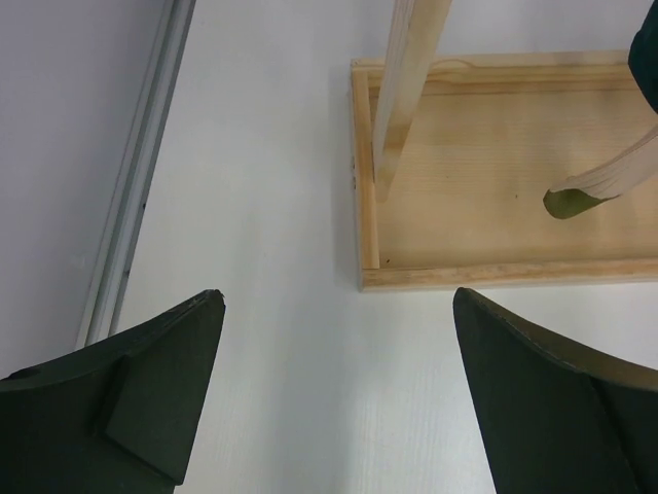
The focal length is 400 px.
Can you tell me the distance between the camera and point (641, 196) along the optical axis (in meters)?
0.42

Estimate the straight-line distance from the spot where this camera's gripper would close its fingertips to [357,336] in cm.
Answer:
25.6

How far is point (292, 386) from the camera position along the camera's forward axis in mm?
385

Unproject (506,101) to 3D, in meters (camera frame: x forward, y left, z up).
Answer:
(0.451, -0.195, 0.165)

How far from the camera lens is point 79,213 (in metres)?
0.41

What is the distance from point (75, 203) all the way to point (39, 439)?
1.368 feet

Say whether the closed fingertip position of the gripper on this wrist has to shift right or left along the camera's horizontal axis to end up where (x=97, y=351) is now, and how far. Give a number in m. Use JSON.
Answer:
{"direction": "left", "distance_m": 0.055}

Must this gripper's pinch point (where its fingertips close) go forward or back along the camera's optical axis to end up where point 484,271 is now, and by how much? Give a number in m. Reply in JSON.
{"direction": "forward", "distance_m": 0.217}

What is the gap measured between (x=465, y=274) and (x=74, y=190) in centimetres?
39.3

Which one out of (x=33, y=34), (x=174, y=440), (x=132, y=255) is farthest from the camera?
(x=132, y=255)

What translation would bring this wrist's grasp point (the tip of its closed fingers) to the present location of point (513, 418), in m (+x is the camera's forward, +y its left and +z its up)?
(-0.050, -0.044, -0.023)

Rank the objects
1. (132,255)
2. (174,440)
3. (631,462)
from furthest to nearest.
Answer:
1. (132,255)
2. (174,440)
3. (631,462)

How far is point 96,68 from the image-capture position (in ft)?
1.35

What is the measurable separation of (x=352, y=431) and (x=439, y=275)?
16.8cm

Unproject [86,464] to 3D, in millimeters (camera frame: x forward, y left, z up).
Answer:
(73, 45, -40)

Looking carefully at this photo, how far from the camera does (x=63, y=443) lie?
0.07 metres

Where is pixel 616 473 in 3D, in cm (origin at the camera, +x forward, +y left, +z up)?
(6.5, -4.6, -3.7)

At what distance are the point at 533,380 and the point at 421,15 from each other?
0.17 m

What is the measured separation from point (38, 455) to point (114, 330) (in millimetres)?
385

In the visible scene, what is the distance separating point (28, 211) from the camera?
35.1cm

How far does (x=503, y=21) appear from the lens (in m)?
0.48

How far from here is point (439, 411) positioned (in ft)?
1.24

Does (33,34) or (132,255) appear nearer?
(33,34)

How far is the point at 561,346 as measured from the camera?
0.297 feet

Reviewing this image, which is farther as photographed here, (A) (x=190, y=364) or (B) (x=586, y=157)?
(B) (x=586, y=157)

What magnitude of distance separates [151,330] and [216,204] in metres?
0.34

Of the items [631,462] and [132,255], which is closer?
[631,462]
